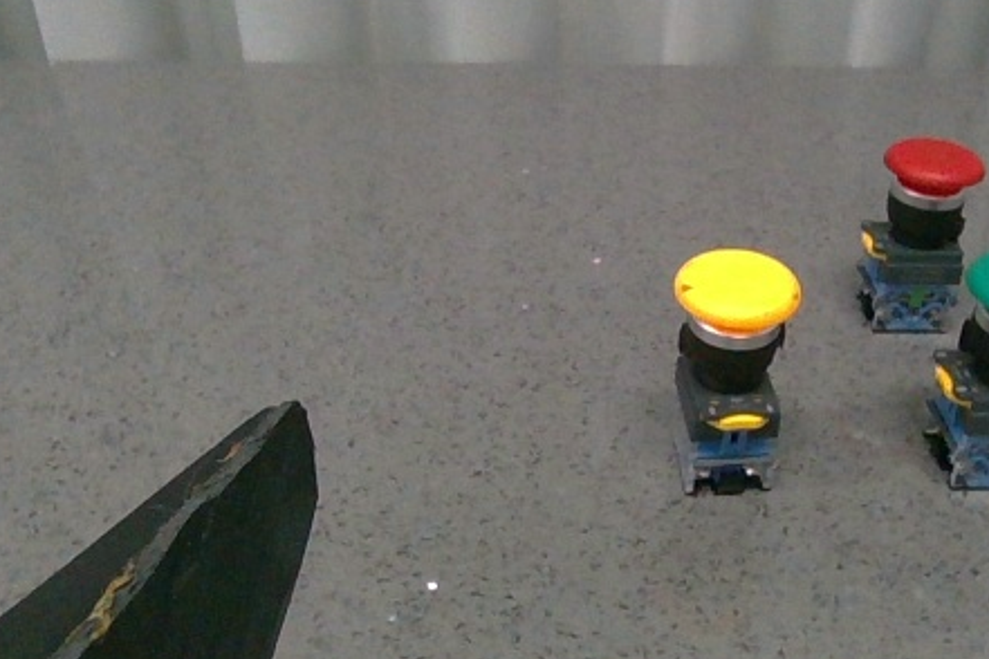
- i want the yellow cap at pixel x=734, y=290 where the red-capped button at pixel x=934, y=166 is. how far left/right, up/down and forward/back in camera terms? In cm, please.
- right: 9.1 cm; up: 4.3 cm; forward: 7.7 cm
- Is the red-capped button at pixel x=934, y=166 narrower than 2 cm or not? Yes or no?
- no
- Quick check: is the yellow cap at pixel x=734, y=290 more than 1.7 cm wide? Yes or no?
- yes
